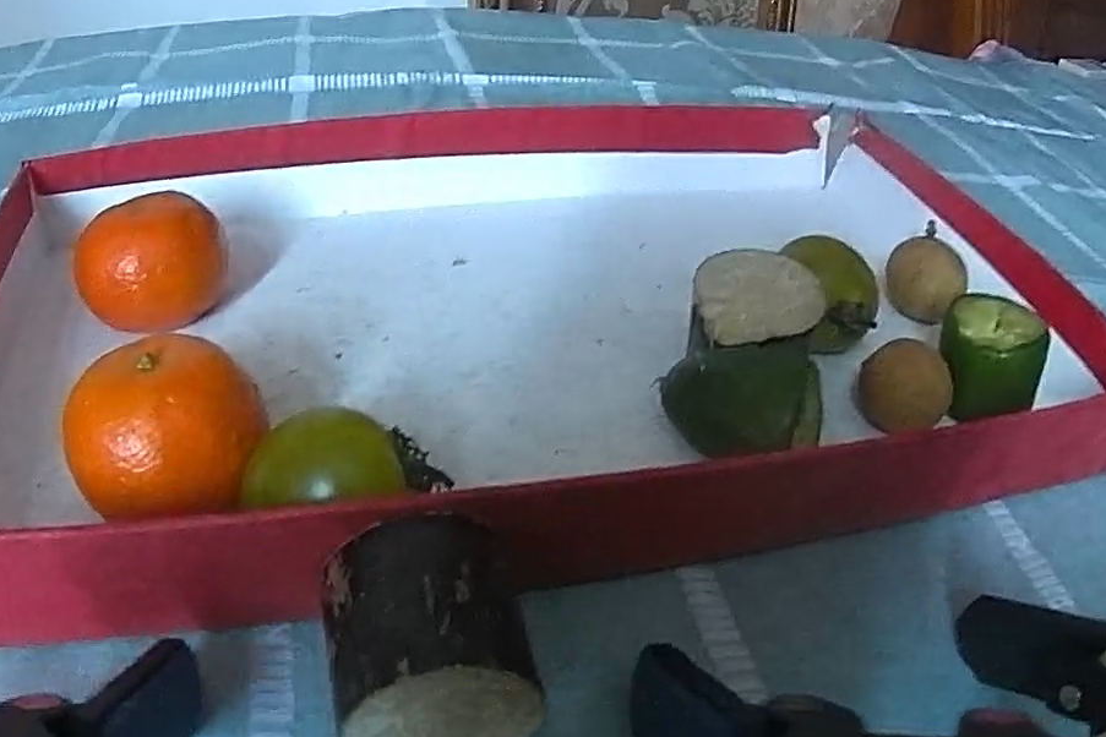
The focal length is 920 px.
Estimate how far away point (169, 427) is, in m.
0.171
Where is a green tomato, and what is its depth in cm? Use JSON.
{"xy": [323, 453], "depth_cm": 16.5}
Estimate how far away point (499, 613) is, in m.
0.141
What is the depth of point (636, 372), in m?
0.241
